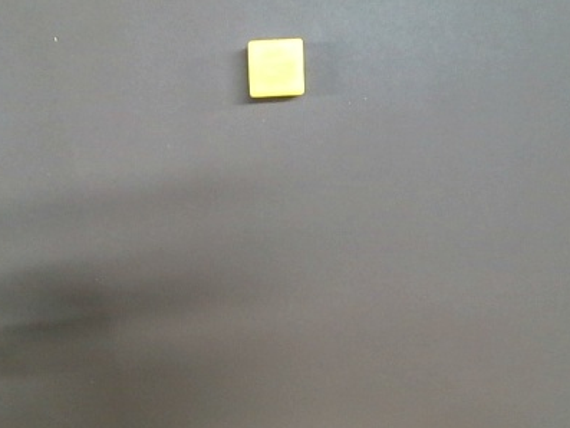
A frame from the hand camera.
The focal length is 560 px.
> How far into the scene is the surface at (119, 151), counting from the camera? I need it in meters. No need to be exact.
0.57 m.
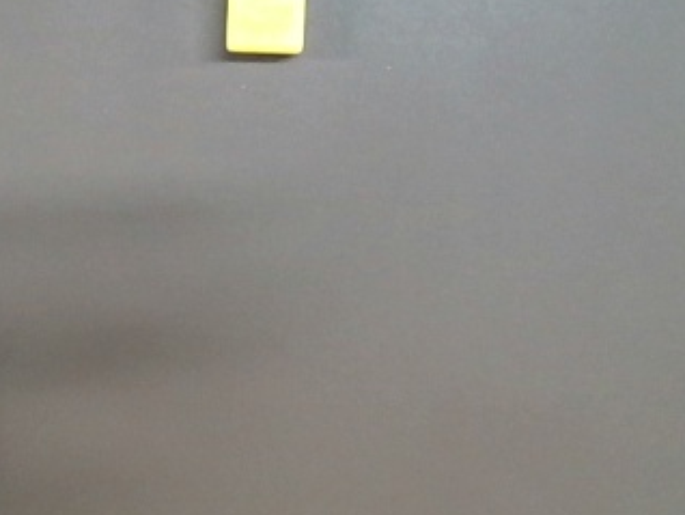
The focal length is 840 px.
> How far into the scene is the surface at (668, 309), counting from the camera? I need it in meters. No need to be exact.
0.67 m.
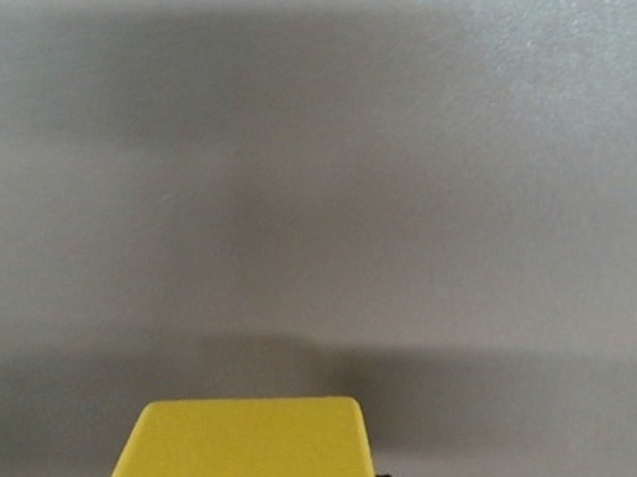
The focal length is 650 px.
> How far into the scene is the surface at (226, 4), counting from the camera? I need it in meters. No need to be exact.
0.17 m.
